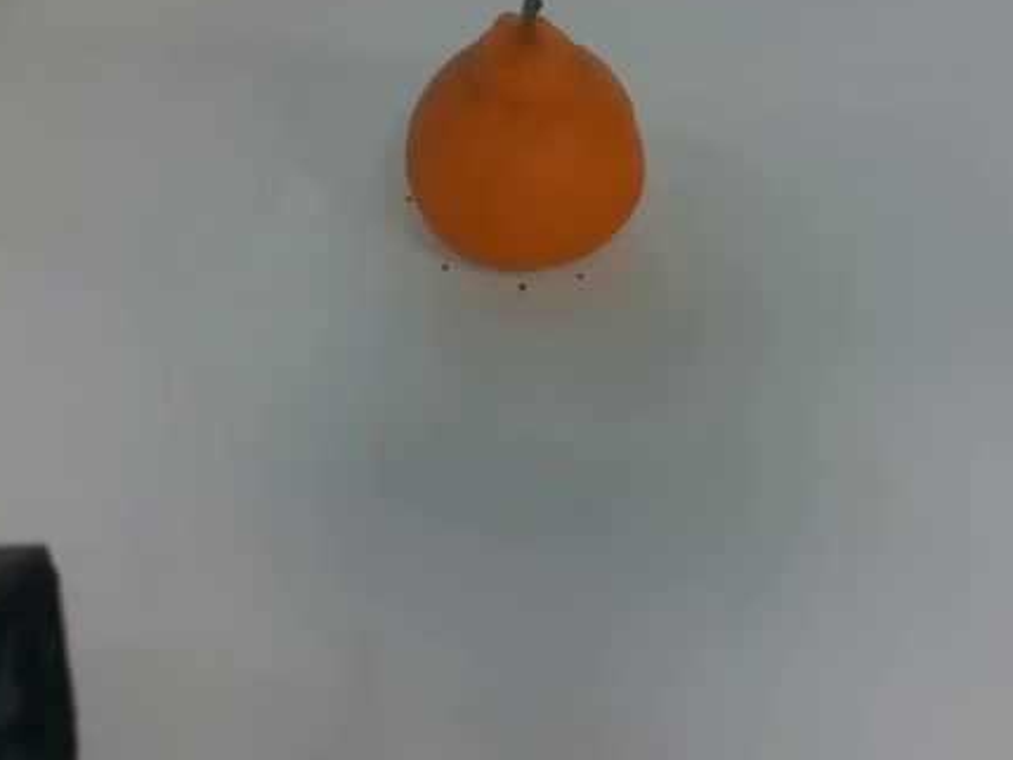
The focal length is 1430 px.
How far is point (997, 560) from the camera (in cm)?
40.7
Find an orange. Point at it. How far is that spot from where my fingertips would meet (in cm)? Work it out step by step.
Where the fingertips would meet: pixel (570, 631), depth ≈ 12.0 cm
Orange: pixel (525, 156), depth ≈ 44.3 cm
Forward = object depth - fingertip depth = 44.3 - 12.0 = 32.3 cm
Right of the fingertips ≈ -0.7 cm
Down from the fingertips ≈ -6.6 cm
Total distance = sqrt(forward^2 + right^2 + down^2) = sqrt(32.3^2 + (-0.7)^2 + (-6.6)^2) = 33.0 cm
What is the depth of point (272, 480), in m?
0.421
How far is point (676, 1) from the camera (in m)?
0.586
